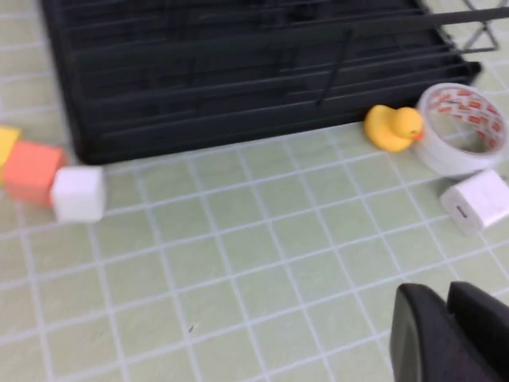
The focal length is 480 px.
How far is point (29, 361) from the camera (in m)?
0.336
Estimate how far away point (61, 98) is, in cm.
44.8
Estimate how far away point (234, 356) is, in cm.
36.0
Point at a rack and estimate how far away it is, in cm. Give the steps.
Location: (238, 72)
Edges: (60, 82), (472, 82)
Span in pixels = 472 - 60 = 412 px
Physical span ≈ 42.3 cm
Depth = focal length × physical span / span in pixels = 480 × 42.3 / 412 = 49.3 cm
